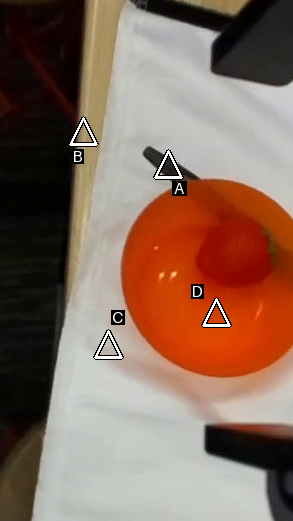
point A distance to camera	0.433 m
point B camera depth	0.440 m
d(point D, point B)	0.152 m
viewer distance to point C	0.395 m
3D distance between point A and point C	0.128 m
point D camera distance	0.396 m
